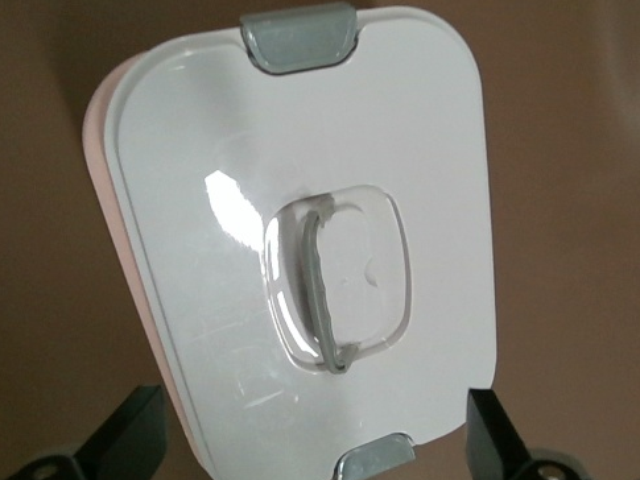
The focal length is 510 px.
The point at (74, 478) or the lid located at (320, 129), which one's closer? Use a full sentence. Of the lid located at (320, 129) and the point at (74, 478), nearest the camera position is the point at (74, 478).
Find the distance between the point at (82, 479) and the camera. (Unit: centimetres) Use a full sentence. In camera coordinates, the point at (82, 479) has a depth of 10.8 cm.
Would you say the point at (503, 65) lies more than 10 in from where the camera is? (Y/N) Y.
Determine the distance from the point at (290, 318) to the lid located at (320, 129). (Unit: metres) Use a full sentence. As the crow flies, the point at (290, 318) to the lid located at (320, 129) is 0.124 m.
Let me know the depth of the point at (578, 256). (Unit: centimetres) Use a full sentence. The estimated depth of the point at (578, 256) from the camera is 54.8 cm.
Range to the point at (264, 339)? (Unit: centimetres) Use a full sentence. Measured from the camera, the point at (264, 339) is 33.9 cm away.
